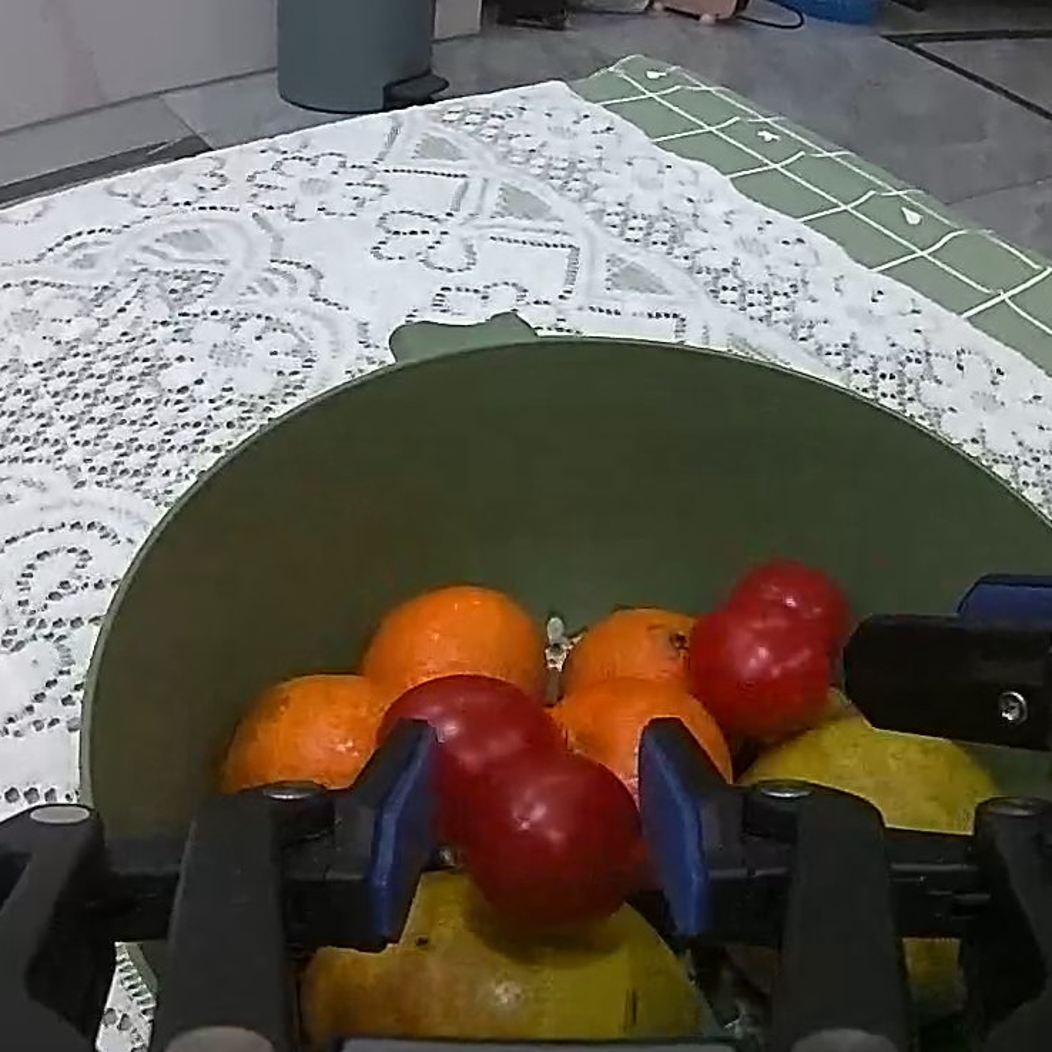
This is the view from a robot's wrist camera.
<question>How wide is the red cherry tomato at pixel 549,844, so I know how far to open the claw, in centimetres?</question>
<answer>Approximately 2.6 centimetres.</answer>
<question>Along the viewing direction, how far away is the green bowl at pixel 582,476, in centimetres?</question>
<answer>The depth is 25.4 centimetres.</answer>
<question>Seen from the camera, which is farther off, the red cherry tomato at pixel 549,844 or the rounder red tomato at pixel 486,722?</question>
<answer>The rounder red tomato is further away.</answer>
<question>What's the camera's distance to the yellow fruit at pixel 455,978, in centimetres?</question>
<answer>15.2 centimetres, roughly.</answer>
